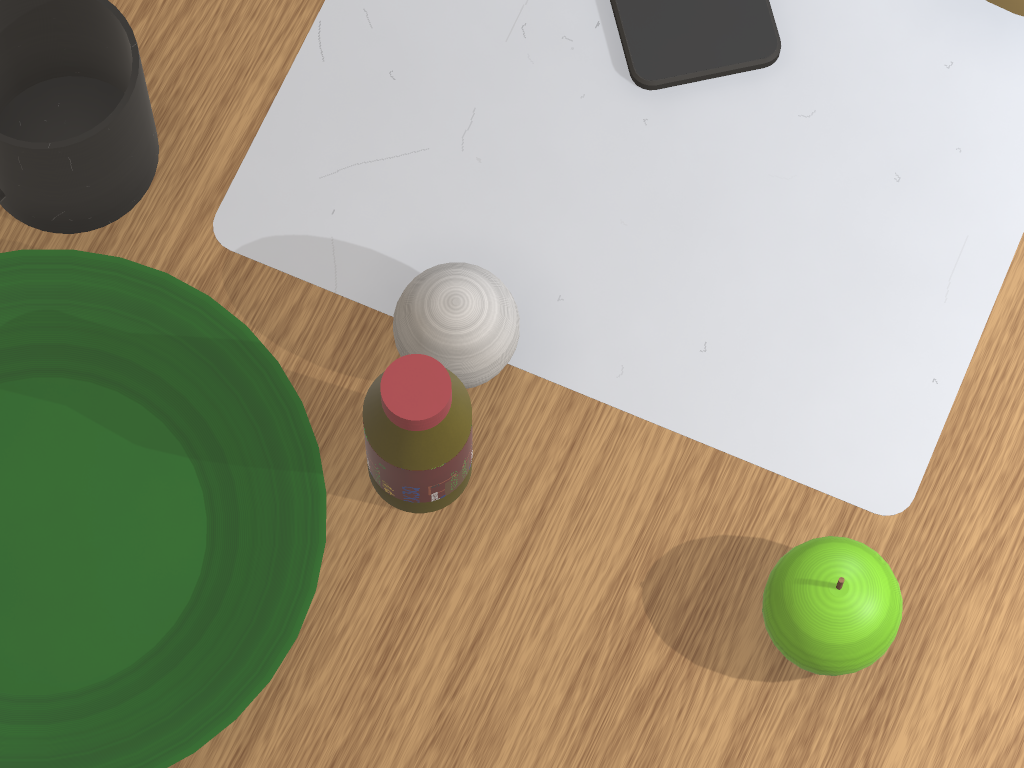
distance from the bottle at pixel column 418, row 434 to the ball at pixel column 458, row 321: 0.07 metres
the bottle at pixel column 418, row 434 depth from viewpoint: 1.35 metres
the ball at pixel column 458, row 321 z distance from camera: 1.39 metres
estimated depth of the spot at column 50, row 311: 1.44 metres
